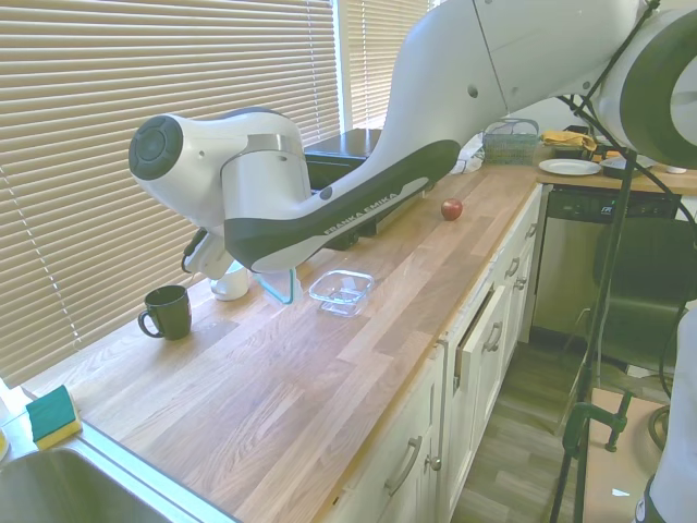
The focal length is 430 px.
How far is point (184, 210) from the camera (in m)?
0.484
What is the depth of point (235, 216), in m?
0.438
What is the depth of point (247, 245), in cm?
42.7
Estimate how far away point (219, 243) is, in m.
0.596
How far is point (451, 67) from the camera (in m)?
0.341
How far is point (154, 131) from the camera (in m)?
0.430
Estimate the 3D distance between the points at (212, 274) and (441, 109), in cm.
41.4
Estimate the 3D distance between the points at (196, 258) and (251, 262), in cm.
18.0
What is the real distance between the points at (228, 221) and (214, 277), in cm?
20.9
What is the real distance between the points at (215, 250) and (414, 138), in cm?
34.6
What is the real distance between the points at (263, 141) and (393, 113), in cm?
14.9
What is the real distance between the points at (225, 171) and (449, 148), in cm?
23.5
